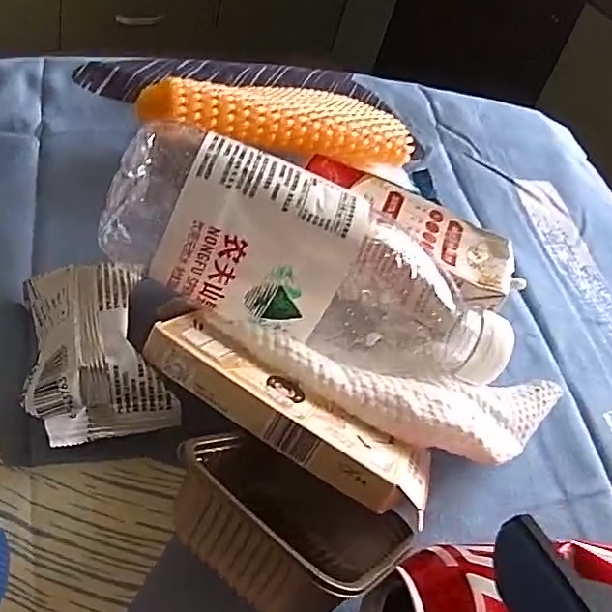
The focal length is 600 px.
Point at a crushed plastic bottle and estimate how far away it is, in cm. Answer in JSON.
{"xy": [252, 237], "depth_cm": 21.4}
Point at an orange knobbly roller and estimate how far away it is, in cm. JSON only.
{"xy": [284, 119], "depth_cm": 27.7}
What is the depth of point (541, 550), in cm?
9.3
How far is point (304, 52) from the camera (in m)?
1.76
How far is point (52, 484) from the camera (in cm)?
20.9
